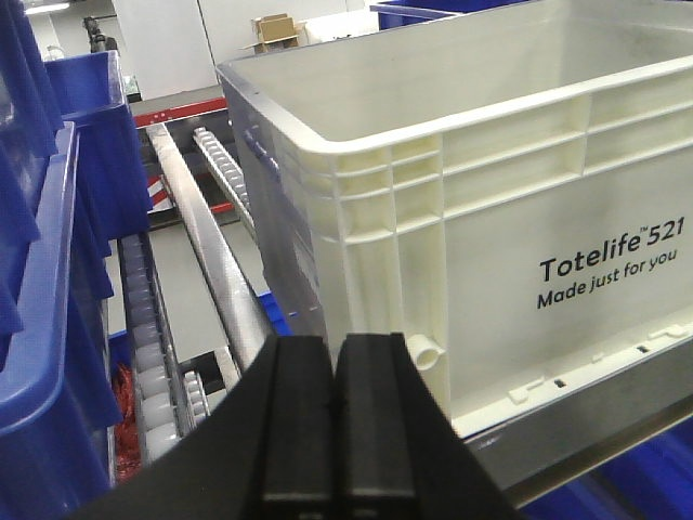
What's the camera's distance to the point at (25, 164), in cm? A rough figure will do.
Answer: Looks like 39 cm.
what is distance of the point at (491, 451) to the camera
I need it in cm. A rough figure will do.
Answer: Close to 36 cm.
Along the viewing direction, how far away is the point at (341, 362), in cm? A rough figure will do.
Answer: I'd say 10 cm.
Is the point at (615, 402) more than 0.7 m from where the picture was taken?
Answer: no
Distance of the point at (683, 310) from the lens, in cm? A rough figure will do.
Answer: That's 41 cm.
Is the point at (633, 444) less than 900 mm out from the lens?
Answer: yes
